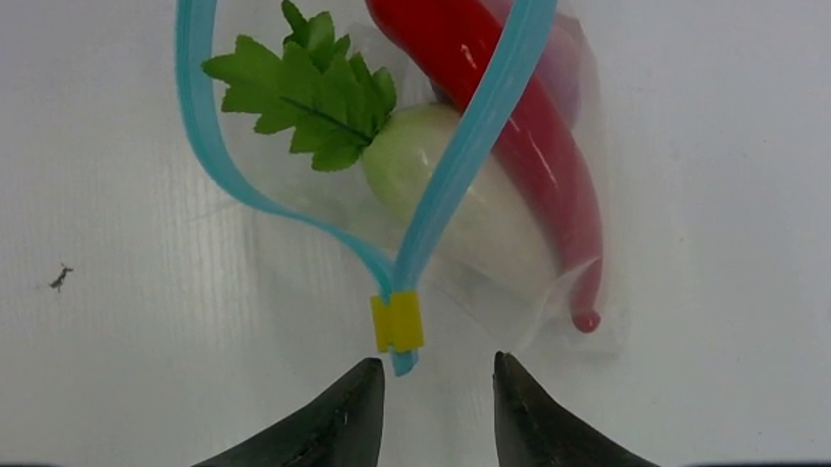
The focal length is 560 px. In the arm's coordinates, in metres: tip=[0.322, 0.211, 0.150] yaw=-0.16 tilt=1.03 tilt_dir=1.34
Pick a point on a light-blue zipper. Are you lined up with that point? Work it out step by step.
Light-blue zipper: pixel (529, 24)
Spot straight below the gripper: (417, 377)
Gap right in the image: about 0.018 m
Gap up in the image: about 0.076 m
Image right, in the arm's axes = (cos(yaw), sin(yaw)) = (cos(-0.16), sin(-0.16)) = (0.987, -0.159)
Image up, in the arm's axes = (-sin(yaw), cos(yaw)) = (0.159, 0.987)
Move = gap right * image right + gap up * image up = 0.018 * (0.987, -0.159) + 0.076 * (0.159, 0.987) = (0.030, 0.072) m
New position = tip + move = (0.322, 0.211) + (0.030, 0.072) = (0.352, 0.283) m
Distance to move = sqrt(0.030^2 + 0.072^2) = 0.078 m
Lined up (within 0.02 m)? 0.078 >= 0.02, so no
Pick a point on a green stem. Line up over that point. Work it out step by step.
Green stem: pixel (361, 136)
Spot straight below the gripper: (417, 377)
Gap right in the image: about -0.025 m
Gap up in the image: about 0.089 m
Image right, in the arm's axes = (cos(yaw), sin(yaw)) = (cos(-0.16), sin(-0.16)) = (0.987, -0.159)
Image up, in the arm's axes = (-sin(yaw), cos(yaw)) = (0.159, 0.987)
Move = gap right * image right + gap up * image up = -0.025 * (0.987, -0.159) + 0.089 * (0.159, 0.987) = (-0.011, 0.092) m
New position = tip + move = (0.322, 0.211) + (-0.011, 0.092) = (0.311, 0.303) m
Distance to move = sqrt((-0.011)^2 + 0.092^2) = 0.093 m
Already lined up (within 0.02 m)? 0.093 >= 0.02, so no
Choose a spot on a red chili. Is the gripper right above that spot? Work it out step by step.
Red chili: pixel (421, 3)
Spot straight below the gripper: (417, 377)
Gap right in the image: about -0.005 m
Gap up in the image: about 0.117 m
Image right, in the arm's axes = (cos(yaw), sin(yaw)) = (cos(-0.16), sin(-0.16)) = (0.987, -0.159)
Image up, in the arm's axes = (-sin(yaw), cos(yaw)) = (0.159, 0.987)
Move = gap right * image right + gap up * image up = -0.005 * (0.987, -0.159) + 0.117 * (0.159, 0.987) = (0.014, 0.116) m
New position = tip + move = (0.322, 0.211) + (0.014, 0.116) = (0.336, 0.327) m
Distance to move = sqrt(0.014^2 + 0.116^2) = 0.117 m
Lined up (within 0.02 m)? 0.117 >= 0.02, so no
